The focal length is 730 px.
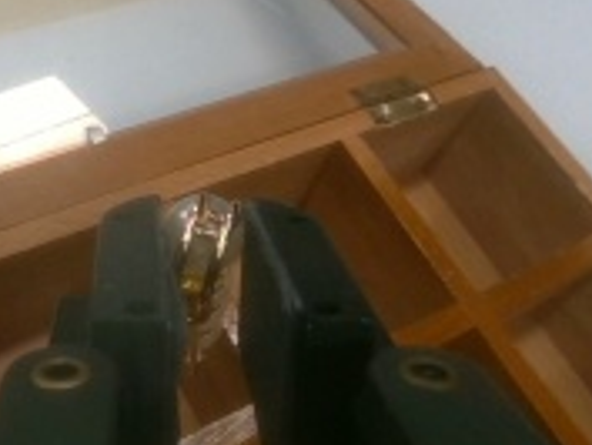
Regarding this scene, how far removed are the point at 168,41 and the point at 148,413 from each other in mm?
229

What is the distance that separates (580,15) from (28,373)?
0.369 meters

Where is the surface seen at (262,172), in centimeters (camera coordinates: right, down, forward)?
(-1.0, -1.4, 20.8)

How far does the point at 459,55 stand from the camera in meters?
0.259

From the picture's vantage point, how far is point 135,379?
0.073 meters

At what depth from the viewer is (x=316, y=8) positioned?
29.8 cm

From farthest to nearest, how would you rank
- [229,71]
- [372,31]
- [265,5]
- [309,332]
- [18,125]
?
[265,5] > [229,71] > [372,31] > [18,125] > [309,332]

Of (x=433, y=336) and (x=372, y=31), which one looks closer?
(x=433, y=336)

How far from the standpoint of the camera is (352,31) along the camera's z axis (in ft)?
0.906

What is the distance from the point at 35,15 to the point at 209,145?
112mm

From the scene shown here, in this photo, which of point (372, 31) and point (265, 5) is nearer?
point (372, 31)

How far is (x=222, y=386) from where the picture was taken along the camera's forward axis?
215 millimetres

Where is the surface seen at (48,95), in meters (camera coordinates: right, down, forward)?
(-0.089, -0.046, 0.250)

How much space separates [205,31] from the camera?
11.46 inches

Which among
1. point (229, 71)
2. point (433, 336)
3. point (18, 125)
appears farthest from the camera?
point (229, 71)

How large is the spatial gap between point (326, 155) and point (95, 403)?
0.544 feet

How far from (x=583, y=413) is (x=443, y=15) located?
179 mm

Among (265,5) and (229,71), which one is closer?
(229,71)

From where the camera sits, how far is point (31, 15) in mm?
264

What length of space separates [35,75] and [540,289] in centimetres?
17.8

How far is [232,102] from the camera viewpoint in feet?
0.720

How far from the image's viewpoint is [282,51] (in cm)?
30.2

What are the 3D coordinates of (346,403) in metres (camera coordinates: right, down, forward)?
(0.005, 0.019, 0.079)
